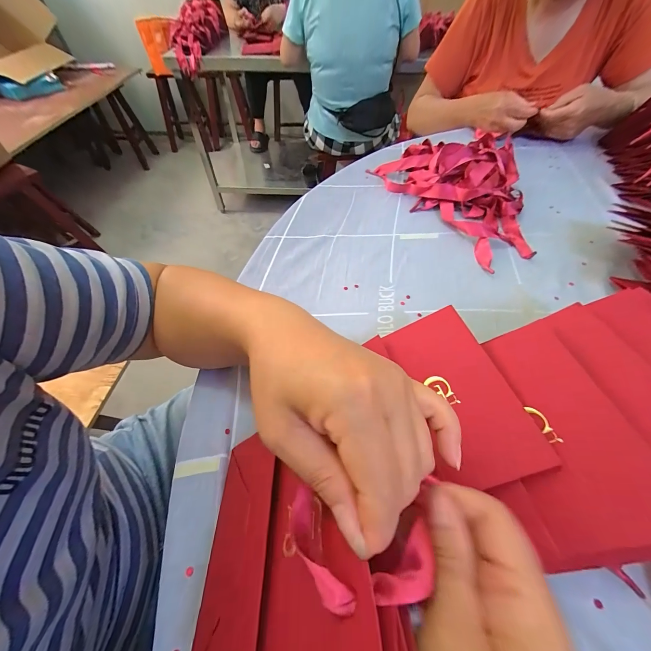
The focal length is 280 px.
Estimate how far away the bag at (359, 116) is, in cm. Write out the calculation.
Edges: (323, 108), (390, 90)
Actual size ≈ 27.8 cm
Apparent size = √((390 - 323)² + (108 - 90)²) = 69 px
Distance from the camera = focal length · actual size / apparent size = 280 · 27.8 / 69 = 112.8 cm
